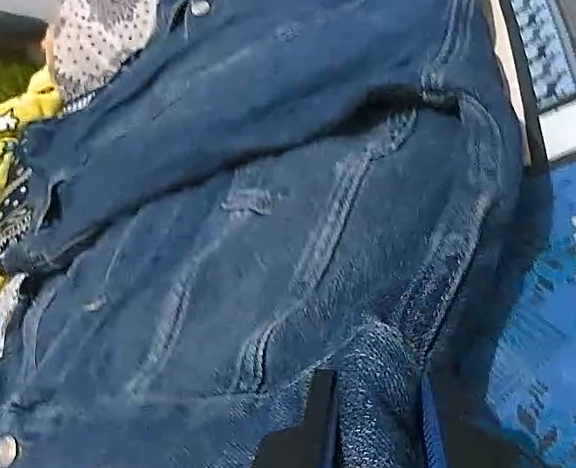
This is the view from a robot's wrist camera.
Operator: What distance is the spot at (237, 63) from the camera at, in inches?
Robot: Maybe 14.4 inches.
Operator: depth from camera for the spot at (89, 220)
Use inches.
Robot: Approximately 15.5 inches.
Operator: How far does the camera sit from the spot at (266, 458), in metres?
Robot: About 0.087 metres.
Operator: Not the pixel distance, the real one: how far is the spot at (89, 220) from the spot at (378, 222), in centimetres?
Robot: Just about 26.7 centimetres.
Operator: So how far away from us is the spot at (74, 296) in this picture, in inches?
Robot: The depth is 12.8 inches.
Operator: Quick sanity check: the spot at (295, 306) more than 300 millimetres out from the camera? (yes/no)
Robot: No.
